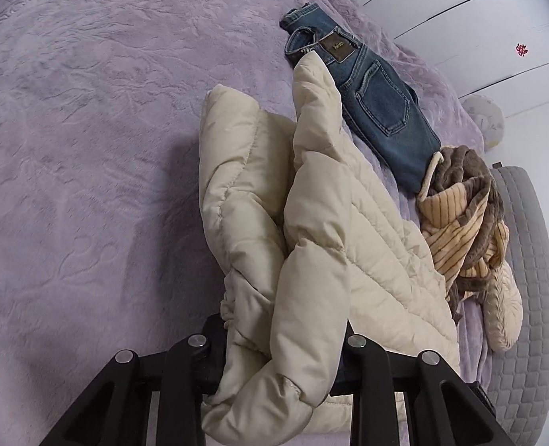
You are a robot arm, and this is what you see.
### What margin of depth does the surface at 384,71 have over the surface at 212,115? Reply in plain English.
Approximately 25.5 centimetres.

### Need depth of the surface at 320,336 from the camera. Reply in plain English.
It's roughly 7.0 centimetres from the lens.

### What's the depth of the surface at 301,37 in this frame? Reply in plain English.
The depth is 34.1 centimetres.

